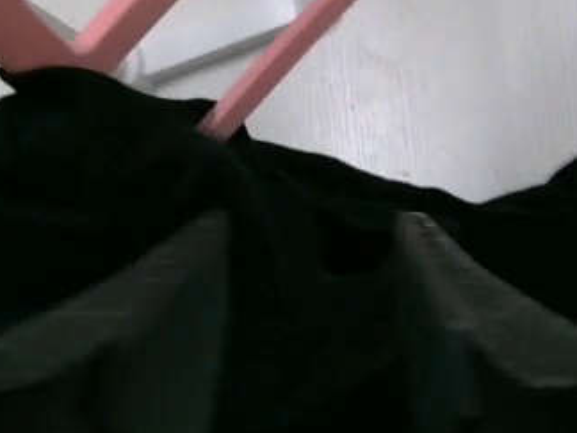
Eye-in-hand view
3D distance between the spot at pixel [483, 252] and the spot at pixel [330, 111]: 160 millimeters
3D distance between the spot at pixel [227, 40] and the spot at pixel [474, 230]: 247 millimeters
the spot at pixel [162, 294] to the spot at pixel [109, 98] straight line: 97 millimeters
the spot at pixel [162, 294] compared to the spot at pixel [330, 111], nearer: The spot at pixel [162, 294]
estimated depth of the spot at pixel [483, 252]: 453 millimeters
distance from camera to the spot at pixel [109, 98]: 182 millimeters
